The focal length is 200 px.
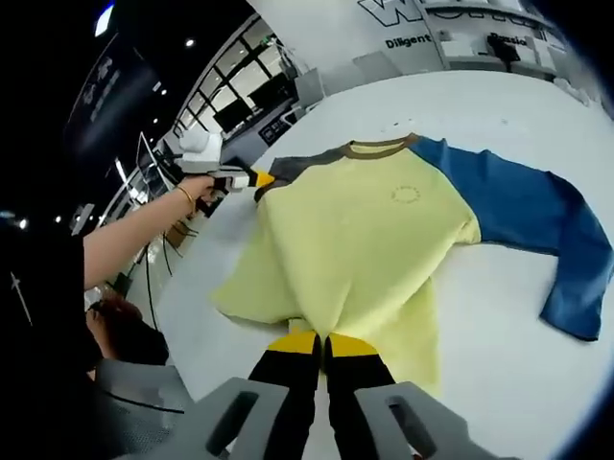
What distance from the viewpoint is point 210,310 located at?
0.903ft

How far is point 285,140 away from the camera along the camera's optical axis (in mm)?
637

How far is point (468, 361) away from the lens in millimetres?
95

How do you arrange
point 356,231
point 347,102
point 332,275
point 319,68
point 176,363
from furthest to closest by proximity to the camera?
point 319,68, point 347,102, point 176,363, point 356,231, point 332,275

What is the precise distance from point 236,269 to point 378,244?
0.209 m

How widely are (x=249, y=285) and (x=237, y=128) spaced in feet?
9.165

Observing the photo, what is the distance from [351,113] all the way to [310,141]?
160 mm

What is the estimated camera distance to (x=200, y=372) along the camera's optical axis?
0.207m

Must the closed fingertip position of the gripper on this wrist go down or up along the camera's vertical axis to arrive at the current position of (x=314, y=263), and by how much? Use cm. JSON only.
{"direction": "up", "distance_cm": 3.4}

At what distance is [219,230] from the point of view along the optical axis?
441 mm

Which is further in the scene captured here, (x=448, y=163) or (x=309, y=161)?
(x=309, y=161)

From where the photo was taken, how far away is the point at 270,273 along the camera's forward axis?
0.747ft

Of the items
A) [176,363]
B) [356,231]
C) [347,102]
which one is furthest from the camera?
[347,102]

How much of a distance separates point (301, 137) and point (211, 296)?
0.504 m

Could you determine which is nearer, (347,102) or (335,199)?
(335,199)

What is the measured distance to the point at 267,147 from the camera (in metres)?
1.909

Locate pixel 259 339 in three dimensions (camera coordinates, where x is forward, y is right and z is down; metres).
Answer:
(0.200, -0.066, 0.111)

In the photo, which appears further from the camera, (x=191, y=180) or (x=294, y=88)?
(x=294, y=88)

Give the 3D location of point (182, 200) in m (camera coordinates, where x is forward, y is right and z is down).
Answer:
(0.263, -0.214, -0.063)

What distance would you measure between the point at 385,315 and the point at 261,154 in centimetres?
224.2

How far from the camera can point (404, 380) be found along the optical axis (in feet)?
0.356

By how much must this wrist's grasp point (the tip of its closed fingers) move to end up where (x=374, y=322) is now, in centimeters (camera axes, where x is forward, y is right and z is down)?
(0.2, 2.8, 0.2)

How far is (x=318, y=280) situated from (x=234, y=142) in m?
2.353

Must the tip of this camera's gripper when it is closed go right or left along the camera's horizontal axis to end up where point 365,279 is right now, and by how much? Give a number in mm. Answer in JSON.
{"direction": "right", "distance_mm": 26}

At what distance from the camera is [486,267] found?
0.414 ft

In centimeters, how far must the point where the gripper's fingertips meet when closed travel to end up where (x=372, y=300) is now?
3.3

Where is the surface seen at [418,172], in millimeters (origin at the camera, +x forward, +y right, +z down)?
(223, 126, -85)
